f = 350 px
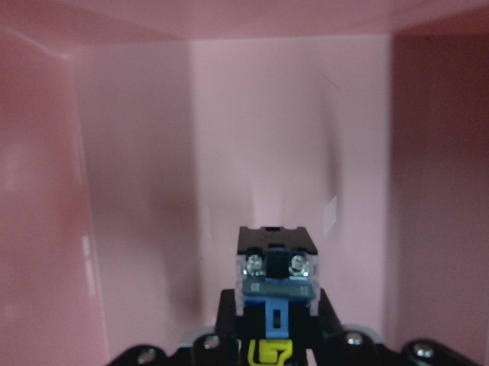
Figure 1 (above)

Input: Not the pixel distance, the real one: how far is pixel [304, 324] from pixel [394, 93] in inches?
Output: I get 5.3 inches.
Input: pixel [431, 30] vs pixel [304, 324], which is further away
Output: Pixel [431, 30] is deeper.
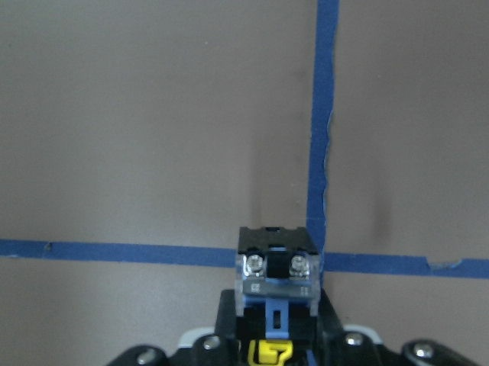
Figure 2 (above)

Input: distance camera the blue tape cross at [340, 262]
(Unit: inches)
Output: The camera is 6.9 inches from the blue tape cross at [340, 262].
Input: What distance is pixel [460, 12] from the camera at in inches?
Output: I'd say 6.3 inches.
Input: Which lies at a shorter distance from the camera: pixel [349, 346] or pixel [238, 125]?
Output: Pixel [349, 346] is closer.
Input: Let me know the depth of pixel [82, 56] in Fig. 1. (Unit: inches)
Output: That's 7.8 inches.
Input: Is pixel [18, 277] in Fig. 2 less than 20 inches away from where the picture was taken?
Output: Yes
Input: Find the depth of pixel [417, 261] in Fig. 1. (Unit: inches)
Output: Roughly 8.3 inches.
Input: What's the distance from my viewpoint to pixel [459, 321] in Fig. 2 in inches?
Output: 6.9 inches.
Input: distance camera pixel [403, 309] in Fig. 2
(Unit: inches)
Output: Its depth is about 6.9 inches.
